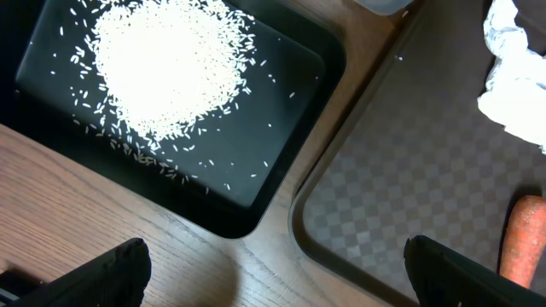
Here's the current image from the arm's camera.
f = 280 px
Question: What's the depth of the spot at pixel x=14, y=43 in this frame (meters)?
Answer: ~0.241 meters

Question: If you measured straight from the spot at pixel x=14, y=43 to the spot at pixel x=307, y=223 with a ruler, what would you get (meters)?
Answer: ~0.309 meters

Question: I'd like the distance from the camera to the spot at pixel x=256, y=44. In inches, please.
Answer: ~9.7 inches

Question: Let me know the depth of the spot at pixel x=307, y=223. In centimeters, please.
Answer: ~26.8 centimeters

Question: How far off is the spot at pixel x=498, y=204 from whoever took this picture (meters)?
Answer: ~0.263 meters

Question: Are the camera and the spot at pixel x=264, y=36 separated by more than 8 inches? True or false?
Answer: true

